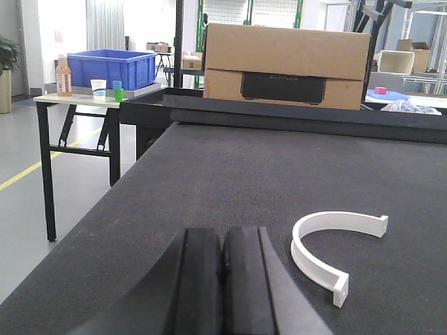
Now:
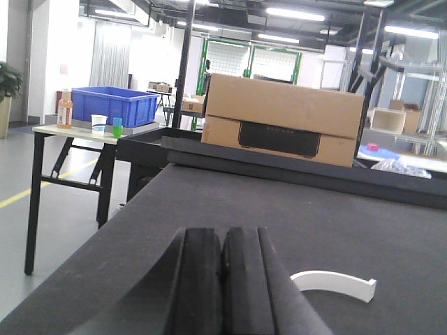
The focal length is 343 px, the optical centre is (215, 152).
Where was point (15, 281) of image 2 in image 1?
[39, 248]
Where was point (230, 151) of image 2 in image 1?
[234, 104]
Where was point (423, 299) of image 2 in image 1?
[436, 232]
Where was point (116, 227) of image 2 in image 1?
[125, 187]
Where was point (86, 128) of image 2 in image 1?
[87, 94]
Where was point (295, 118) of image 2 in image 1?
[298, 64]
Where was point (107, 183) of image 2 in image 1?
[115, 148]
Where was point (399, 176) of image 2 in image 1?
[408, 116]
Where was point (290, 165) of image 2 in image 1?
[296, 113]
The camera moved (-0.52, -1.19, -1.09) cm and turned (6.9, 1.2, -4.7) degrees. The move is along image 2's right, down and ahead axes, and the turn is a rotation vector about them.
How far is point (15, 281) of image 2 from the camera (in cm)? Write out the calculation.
Same point in image 1: (39, 248)
Lens distortion: small
With the camera's turn undone = (39, 248) rotated by (-6.9, -1.2, 4.7) degrees = (13, 280)
Shift in x = 13 - 15 = -2 px, too small to triangulate
Depth ~ 158.7 cm
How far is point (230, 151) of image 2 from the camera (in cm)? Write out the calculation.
Same point in image 1: (234, 104)
Lens distortion: small
With the camera's turn undone = (234, 104) rotated by (-6.9, -1.2, 4.7) degrees = (229, 147)
Shift in y = 147 - 151 = -4 px, too small to triangulate
Depth ~ 101.6 cm
